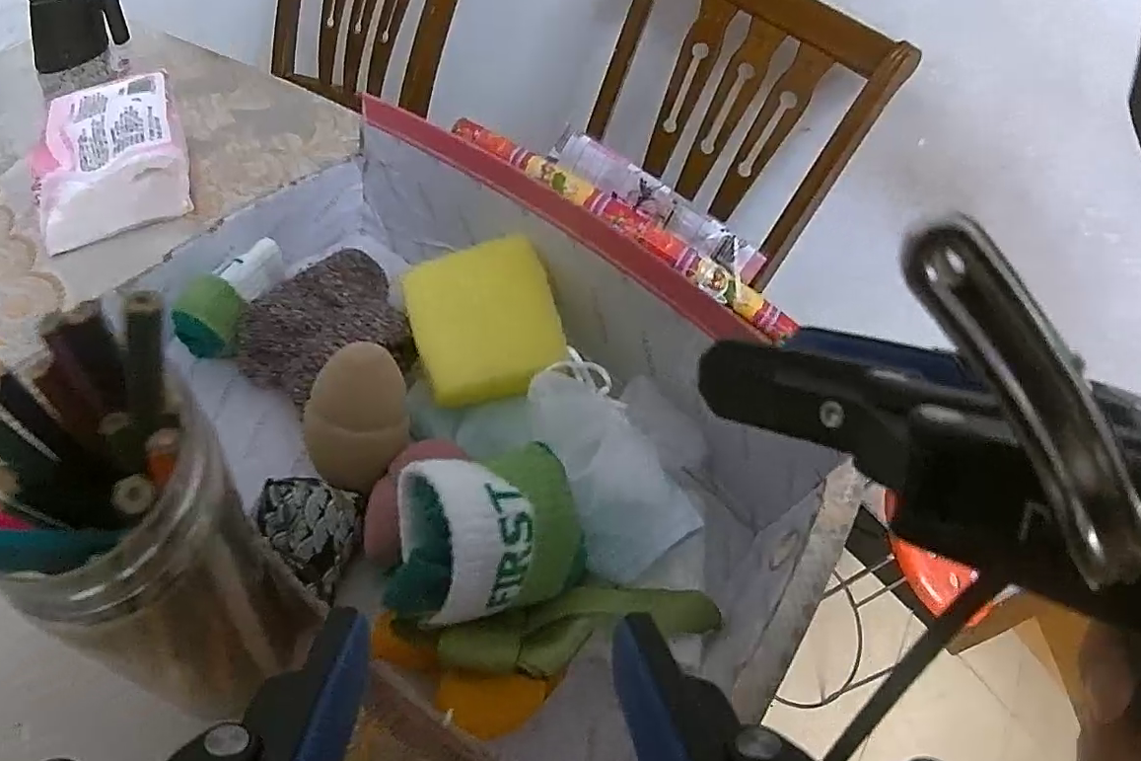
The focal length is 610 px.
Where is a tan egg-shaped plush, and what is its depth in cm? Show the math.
Pixel: (355, 413)
Edge pixels: (314, 466), (397, 364)
Span in pixels = √((397 − 314)² + (466 − 364)²) = 132 px
Actual span ≈ 4.8 cm
Depth = focal length × actual span ÷ span in pixels = 610 × 4.8 ÷ 132 = 22.2 cm
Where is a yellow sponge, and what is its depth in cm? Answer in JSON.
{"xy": [483, 324], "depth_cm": 23.6}
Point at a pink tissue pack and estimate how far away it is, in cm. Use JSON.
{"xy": [118, 161], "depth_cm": 27.2}
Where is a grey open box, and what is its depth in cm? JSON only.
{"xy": [483, 210], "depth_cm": 25.9}
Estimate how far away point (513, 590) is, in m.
0.18
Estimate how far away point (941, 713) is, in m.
1.03
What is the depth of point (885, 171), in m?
0.70
